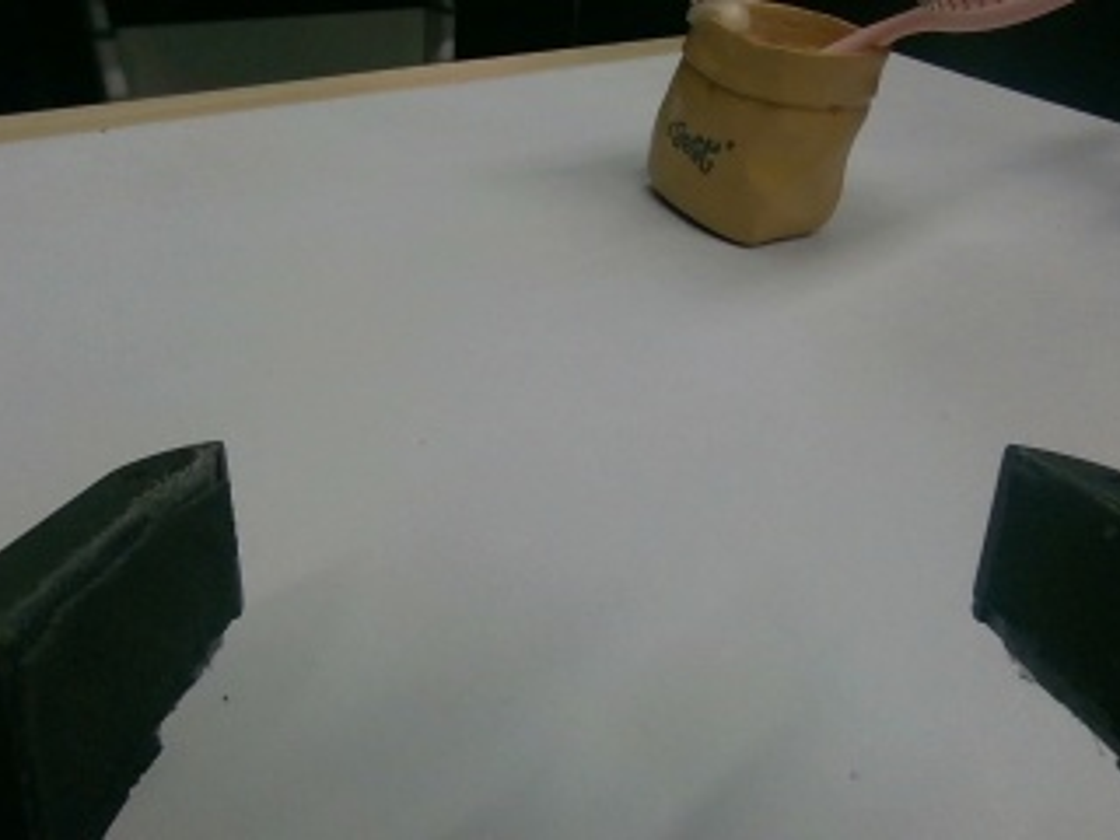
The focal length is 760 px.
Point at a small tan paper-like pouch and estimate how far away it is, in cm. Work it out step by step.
Position in the image: (764, 113)
Edge pixels: (670, 90), (848, 152)
Apparent size = √((848 − 670)² + (152 − 90)²) = 188 px
Actual size ≈ 7.6 cm
Depth = focal length × actual size ÷ apparent size = 760 × 7.6 ÷ 188 = 30.7 cm
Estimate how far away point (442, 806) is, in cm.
13.5
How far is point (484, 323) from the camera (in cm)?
25.4
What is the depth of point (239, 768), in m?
0.14
